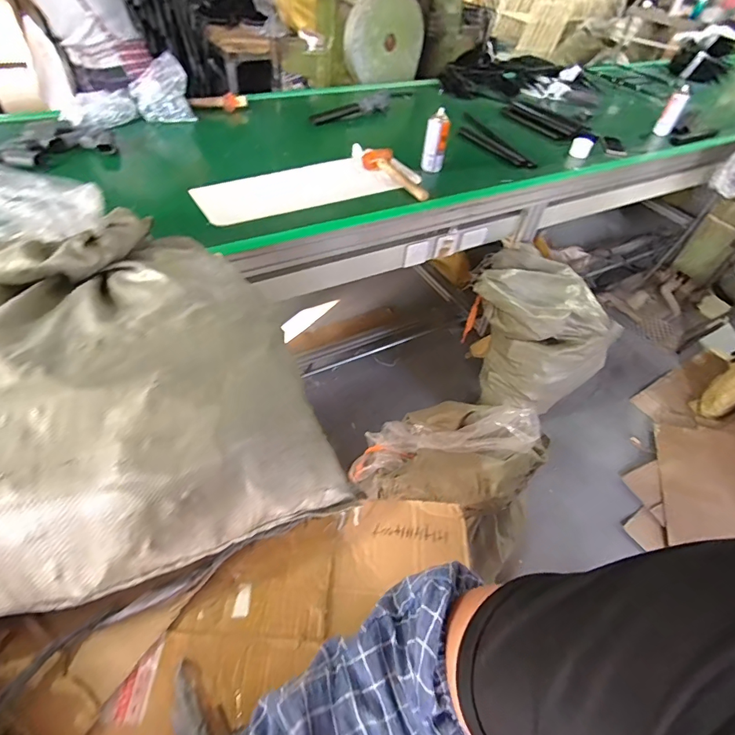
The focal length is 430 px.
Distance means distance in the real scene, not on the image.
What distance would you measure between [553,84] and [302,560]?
7.956 ft

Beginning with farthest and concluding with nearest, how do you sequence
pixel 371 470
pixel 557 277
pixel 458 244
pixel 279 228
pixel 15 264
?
pixel 557 277 → pixel 458 244 → pixel 279 228 → pixel 371 470 → pixel 15 264

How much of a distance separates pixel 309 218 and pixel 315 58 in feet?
4.155

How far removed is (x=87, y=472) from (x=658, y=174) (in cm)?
225.3

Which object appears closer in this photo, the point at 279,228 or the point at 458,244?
the point at 279,228

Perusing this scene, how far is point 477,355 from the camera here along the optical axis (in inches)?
76.63

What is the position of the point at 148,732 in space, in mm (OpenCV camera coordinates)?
(-221, 370, 434)

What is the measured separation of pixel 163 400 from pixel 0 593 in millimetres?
239

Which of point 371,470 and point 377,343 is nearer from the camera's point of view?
point 371,470

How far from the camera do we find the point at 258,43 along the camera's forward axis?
2117 mm

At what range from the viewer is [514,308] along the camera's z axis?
1463mm

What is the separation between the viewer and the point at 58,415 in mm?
436

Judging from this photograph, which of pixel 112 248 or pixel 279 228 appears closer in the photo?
pixel 112 248

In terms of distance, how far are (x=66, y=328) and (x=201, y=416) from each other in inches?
9.07

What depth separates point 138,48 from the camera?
164.5cm

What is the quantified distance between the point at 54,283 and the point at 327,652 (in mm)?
713

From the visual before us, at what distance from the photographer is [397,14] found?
1.927 meters

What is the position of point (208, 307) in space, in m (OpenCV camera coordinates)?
(-0.216, -0.082, 0.583)

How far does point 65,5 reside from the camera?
5.023 ft

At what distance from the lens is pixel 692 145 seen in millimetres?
1798

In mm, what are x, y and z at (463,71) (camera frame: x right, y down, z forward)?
(467, -1443, 2087)

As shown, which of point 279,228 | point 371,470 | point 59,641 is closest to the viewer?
point 59,641

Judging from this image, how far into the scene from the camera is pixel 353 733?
252 mm
